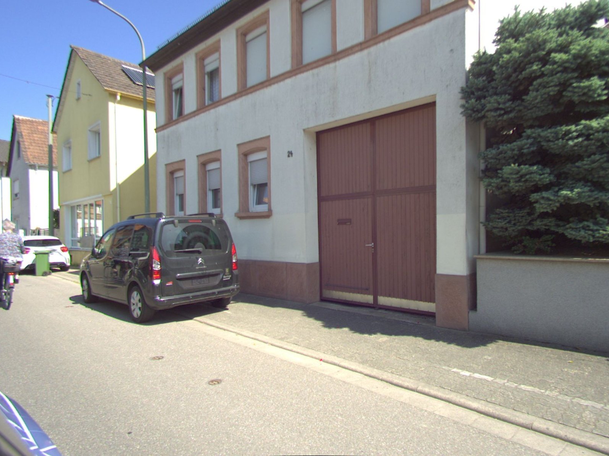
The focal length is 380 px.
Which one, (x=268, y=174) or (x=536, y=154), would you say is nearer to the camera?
(x=536, y=154)

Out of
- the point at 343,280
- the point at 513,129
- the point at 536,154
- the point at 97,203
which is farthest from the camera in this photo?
the point at 97,203

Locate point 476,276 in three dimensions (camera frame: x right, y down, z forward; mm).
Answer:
(2490, 679, 5405)

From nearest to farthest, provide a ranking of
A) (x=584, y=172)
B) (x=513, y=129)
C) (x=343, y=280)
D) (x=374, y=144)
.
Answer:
(x=584, y=172), (x=513, y=129), (x=374, y=144), (x=343, y=280)

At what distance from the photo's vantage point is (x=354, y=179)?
23.3 feet

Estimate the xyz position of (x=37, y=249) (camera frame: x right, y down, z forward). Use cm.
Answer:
(-1005, 78, 1470)

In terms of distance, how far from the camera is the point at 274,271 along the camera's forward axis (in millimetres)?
8134

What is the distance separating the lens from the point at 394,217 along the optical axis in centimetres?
653

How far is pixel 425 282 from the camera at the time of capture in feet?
20.0

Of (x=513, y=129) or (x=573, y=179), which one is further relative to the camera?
(x=513, y=129)

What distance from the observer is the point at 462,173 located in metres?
5.31

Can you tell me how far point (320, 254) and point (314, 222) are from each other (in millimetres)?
639

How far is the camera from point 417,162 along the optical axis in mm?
6206

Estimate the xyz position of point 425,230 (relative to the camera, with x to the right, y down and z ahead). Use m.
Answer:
(1.97, 0.04, 6.12)

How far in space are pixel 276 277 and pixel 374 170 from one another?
3.05m

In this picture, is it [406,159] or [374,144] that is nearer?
[406,159]

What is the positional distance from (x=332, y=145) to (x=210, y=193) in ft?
14.4

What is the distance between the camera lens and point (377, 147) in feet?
22.3

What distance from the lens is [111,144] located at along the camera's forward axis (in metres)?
14.5

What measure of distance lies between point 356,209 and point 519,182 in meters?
3.01

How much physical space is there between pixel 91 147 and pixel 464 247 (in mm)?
16150

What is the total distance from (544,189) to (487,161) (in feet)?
2.72

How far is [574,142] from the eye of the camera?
13.6 ft
